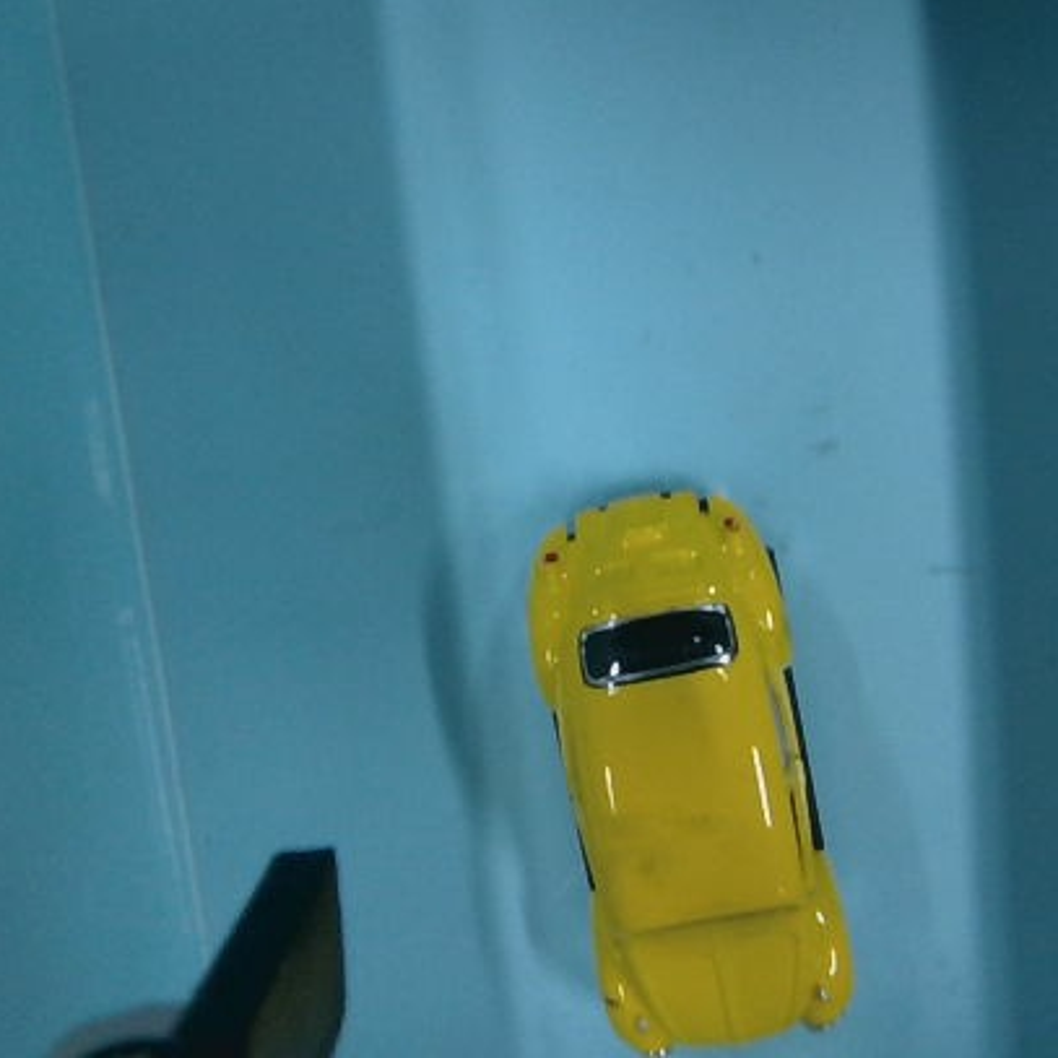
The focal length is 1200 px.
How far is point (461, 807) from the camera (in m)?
0.242
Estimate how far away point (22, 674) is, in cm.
19.5
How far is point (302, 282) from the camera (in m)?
0.228
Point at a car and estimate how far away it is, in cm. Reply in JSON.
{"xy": [656, 617], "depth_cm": 20.6}
